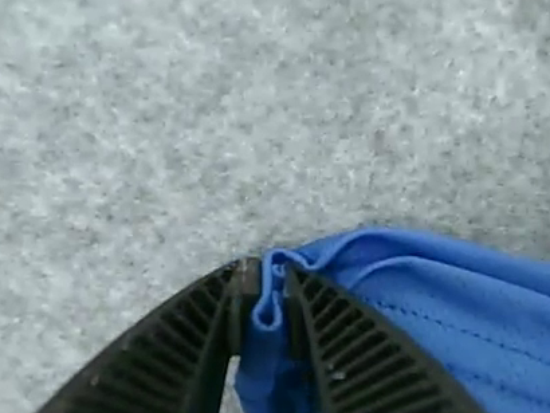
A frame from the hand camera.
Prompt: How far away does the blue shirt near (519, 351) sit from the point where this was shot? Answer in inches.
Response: 4.7 in, roughly.

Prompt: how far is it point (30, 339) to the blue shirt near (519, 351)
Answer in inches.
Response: Estimated: 3.9 in.

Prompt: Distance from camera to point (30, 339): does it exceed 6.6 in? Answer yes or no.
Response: No

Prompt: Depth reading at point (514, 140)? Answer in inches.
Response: Roughly 4.6 in from the viewpoint.

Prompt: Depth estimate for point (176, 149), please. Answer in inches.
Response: Looks like 4.7 in.

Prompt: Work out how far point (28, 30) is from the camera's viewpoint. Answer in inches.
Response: Point (28, 30) sits about 4.4 in away.

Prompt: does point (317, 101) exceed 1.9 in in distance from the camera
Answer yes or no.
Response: Yes

